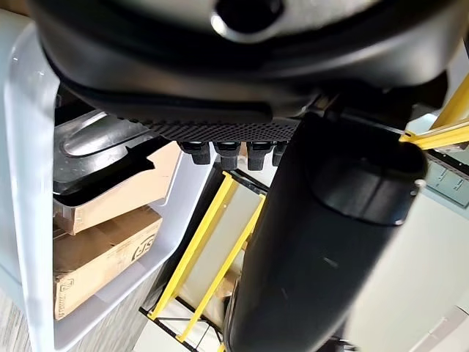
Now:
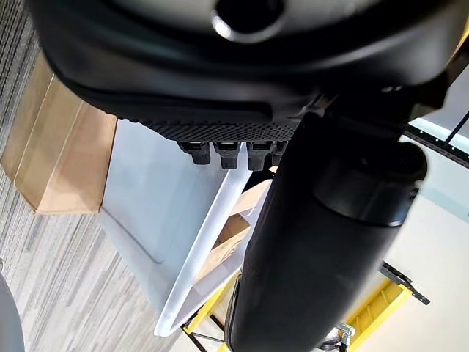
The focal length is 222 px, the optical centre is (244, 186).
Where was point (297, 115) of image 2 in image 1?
on the gripper
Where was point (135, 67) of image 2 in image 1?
on the gripper
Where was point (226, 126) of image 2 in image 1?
on the gripper
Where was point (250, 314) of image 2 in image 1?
on the gripper
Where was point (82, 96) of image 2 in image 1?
on the gripper
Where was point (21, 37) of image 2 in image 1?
out of view
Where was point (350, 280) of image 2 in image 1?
on the gripper
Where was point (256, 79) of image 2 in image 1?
on the gripper
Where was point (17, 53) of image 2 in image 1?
out of view
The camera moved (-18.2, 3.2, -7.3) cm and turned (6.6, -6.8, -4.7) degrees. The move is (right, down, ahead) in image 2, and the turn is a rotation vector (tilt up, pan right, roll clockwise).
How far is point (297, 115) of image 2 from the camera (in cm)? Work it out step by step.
Match in image 1: it moves with the camera, so can't triangulate
Depth by eye ≈ 6.0 cm
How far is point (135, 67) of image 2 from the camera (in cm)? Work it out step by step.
Match in image 1: it moves with the camera, so can't triangulate
Depth by eye ≈ 4.7 cm
